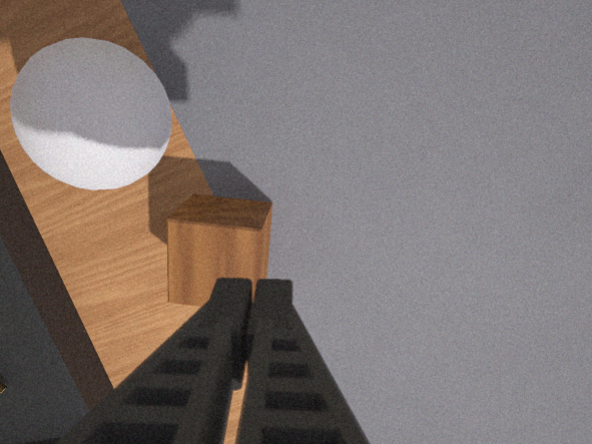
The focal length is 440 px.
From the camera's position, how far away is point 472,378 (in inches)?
9.08

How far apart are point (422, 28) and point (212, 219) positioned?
4.50 inches

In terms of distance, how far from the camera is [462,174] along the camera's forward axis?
0.642ft

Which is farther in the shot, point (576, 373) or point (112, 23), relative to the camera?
point (576, 373)

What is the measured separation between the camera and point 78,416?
0.255 m

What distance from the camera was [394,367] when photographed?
23.2 cm

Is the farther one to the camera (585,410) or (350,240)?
(585,410)

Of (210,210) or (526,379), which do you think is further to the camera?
(526,379)

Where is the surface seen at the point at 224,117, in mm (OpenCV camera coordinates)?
(-32, -46, 194)

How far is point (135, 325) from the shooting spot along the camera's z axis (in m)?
0.234

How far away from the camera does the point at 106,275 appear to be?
22.5 centimetres

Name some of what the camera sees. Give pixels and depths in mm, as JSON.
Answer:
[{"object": "ball", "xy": [90, 113], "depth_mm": 143}, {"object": "cube", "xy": [215, 245], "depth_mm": 173}]

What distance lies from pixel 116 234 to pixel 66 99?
3.54 inches

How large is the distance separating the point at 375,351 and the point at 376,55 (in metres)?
0.145

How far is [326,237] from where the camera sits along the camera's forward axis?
21.0 cm

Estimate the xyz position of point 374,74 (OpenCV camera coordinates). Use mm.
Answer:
(33, -62, 184)

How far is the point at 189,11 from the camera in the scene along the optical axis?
0.593 feet

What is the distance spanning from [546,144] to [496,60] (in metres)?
0.043
